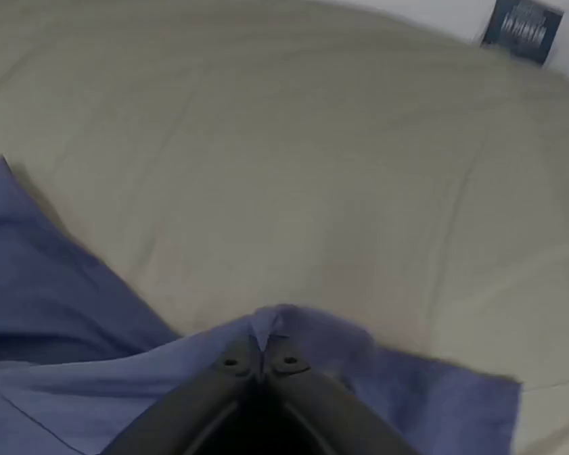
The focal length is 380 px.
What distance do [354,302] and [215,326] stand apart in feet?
0.389

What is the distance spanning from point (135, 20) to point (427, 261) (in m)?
0.622

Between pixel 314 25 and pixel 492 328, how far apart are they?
56.9 cm

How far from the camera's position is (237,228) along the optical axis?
35.8cm

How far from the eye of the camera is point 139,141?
0.411 m

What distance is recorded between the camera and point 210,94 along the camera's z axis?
0.473 meters

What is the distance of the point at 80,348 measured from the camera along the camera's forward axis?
10.85 inches

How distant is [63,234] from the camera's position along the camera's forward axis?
326 millimetres

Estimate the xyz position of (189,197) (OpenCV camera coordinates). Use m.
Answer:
(-0.094, -0.029, 0.373)

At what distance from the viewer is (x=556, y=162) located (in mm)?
452

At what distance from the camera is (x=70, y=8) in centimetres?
62.3

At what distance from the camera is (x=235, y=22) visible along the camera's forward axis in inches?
23.87

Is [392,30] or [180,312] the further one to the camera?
[392,30]

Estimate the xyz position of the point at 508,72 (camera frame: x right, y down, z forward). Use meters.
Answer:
(0.431, -0.281, 0.609)

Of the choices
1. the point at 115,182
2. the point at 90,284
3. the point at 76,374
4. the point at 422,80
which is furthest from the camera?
the point at 422,80

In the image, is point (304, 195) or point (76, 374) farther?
point (304, 195)

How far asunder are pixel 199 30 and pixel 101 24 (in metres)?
0.196

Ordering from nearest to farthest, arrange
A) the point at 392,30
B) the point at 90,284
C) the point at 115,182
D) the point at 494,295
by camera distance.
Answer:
1. the point at 90,284
2. the point at 494,295
3. the point at 115,182
4. the point at 392,30

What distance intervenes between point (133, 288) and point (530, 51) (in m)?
0.966

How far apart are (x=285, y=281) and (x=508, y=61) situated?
0.658 metres

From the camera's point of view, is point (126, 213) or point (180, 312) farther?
point (126, 213)

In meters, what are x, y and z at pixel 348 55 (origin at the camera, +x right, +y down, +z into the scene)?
(0.104, -0.272, 0.566)

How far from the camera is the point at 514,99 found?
0.546 meters
